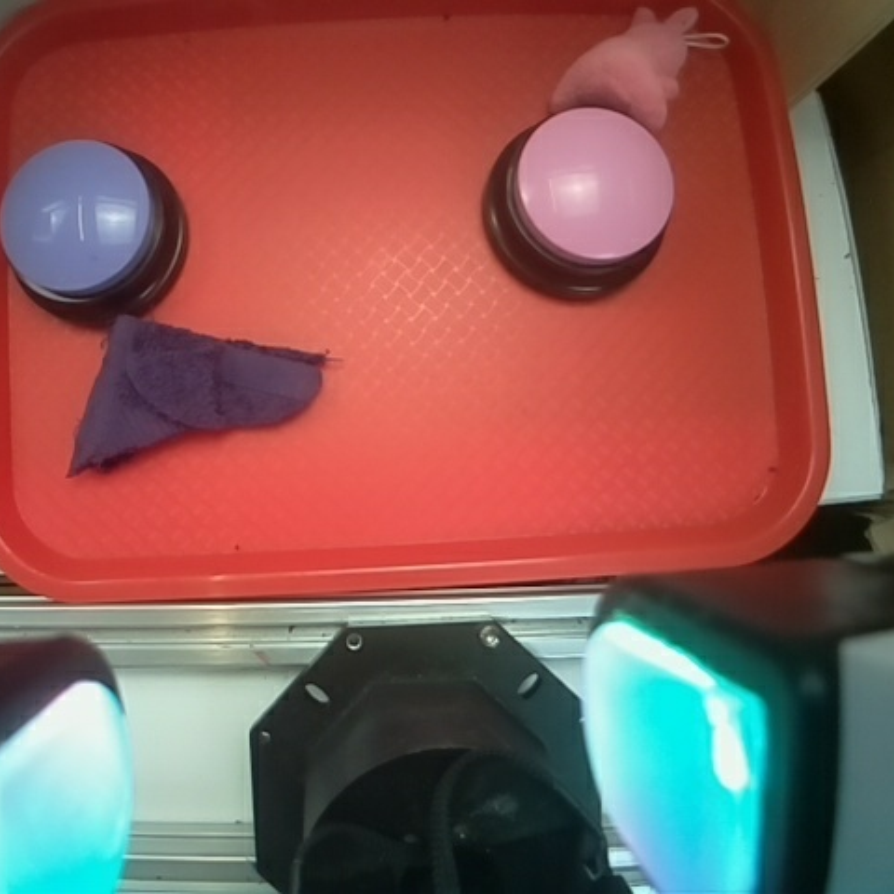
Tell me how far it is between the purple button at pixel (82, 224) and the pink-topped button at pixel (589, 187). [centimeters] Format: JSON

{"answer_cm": 21.7}

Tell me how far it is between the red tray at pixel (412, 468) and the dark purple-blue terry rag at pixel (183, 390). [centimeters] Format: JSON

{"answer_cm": 10.9}

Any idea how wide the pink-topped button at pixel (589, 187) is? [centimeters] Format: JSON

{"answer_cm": 6.9}

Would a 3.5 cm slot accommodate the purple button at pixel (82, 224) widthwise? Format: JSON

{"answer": false}

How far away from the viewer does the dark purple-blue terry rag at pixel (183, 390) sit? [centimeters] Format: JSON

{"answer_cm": 26.6}

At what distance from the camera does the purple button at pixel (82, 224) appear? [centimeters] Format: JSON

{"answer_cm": 25.9}

